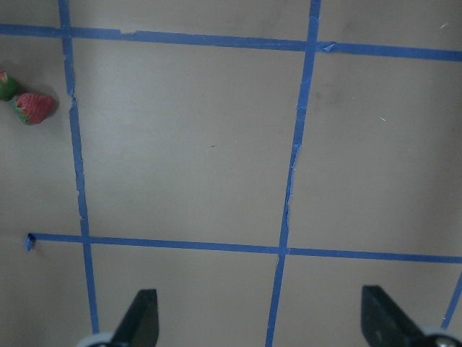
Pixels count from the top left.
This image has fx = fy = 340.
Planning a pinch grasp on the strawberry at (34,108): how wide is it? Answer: ~36 millimeters
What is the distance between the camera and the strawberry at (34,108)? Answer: ~338 millimeters
